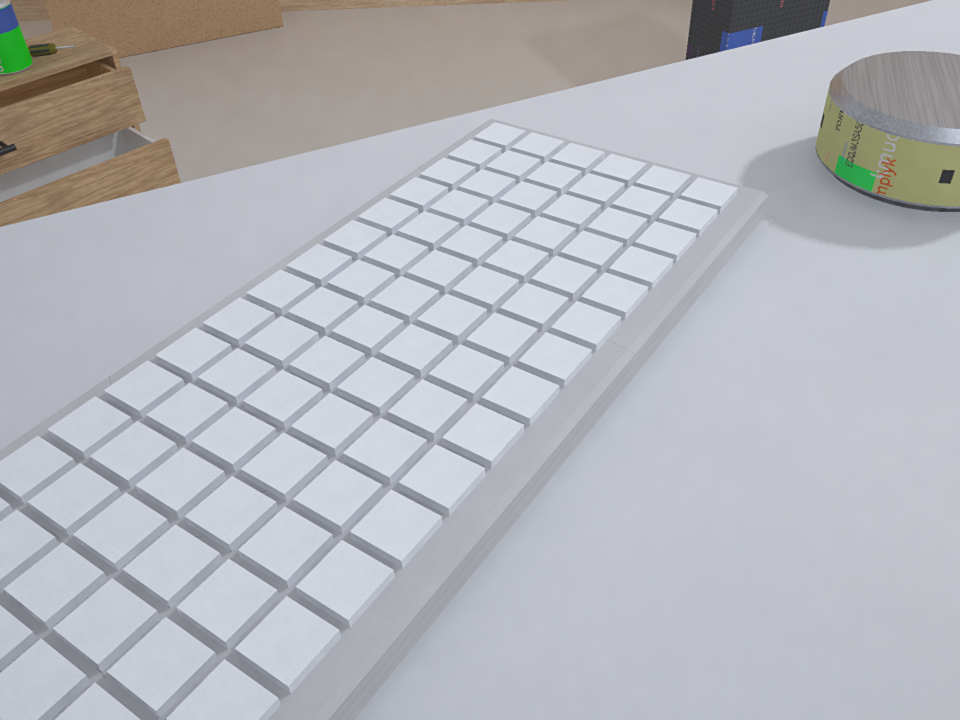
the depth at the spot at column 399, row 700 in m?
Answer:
0.198m
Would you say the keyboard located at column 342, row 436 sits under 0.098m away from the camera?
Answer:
no
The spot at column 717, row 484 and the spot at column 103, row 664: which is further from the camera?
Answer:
the spot at column 717, row 484
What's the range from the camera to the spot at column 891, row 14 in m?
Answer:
0.514m
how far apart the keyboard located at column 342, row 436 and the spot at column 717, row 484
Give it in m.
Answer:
0.104m
